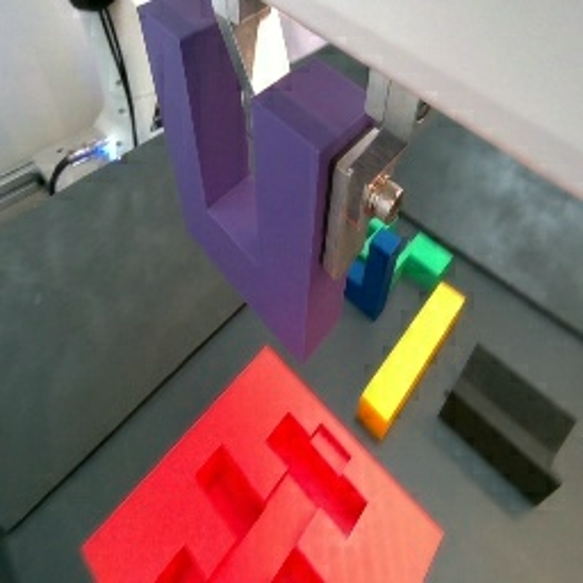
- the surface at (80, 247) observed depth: 399 millimetres.
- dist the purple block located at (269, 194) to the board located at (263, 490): 265 millimetres.
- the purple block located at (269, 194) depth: 133 millimetres.
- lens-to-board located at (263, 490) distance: 338 millimetres.
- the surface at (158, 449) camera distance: 412 millimetres.
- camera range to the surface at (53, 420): 382 millimetres.
